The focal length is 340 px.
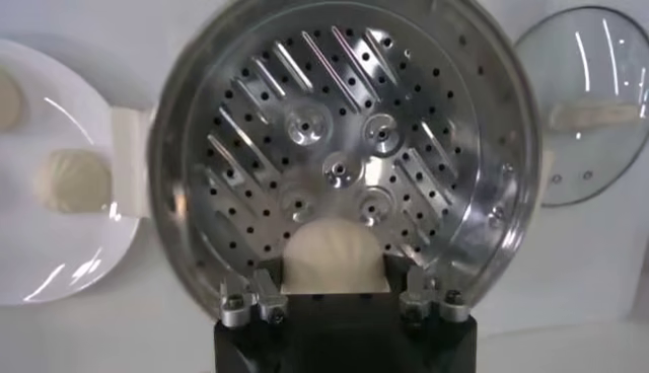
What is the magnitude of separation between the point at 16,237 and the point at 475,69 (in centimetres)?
56.6

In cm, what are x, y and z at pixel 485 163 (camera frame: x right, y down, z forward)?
(15.4, -2.8, 32.3)

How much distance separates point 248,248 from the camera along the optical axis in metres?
0.327

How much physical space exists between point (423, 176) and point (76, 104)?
402 mm

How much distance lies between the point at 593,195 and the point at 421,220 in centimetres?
40.0

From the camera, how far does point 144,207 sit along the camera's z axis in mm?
253

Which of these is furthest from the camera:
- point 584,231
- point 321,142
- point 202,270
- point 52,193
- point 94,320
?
point 584,231

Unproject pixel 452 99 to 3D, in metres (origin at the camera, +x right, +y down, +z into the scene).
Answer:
(0.121, -0.089, 0.319)

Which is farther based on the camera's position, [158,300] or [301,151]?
[158,300]

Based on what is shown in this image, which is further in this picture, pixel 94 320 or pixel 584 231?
pixel 584 231

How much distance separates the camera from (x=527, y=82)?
247 millimetres

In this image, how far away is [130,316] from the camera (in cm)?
47.6

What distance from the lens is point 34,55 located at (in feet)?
1.185

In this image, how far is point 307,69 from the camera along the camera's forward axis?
29.2 cm

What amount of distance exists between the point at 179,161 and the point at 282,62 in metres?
0.121

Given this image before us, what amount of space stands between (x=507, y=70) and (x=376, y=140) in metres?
0.119

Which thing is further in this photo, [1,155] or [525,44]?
[525,44]

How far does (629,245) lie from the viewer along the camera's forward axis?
0.589 metres

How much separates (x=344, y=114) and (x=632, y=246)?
0.625 m

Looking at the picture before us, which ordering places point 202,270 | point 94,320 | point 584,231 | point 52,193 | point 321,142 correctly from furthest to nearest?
point 584,231, point 94,320, point 52,193, point 321,142, point 202,270

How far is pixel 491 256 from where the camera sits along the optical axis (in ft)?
0.958

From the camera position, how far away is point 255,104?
11.56 inches

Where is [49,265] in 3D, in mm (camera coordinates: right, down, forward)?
(-365, 96, 435)
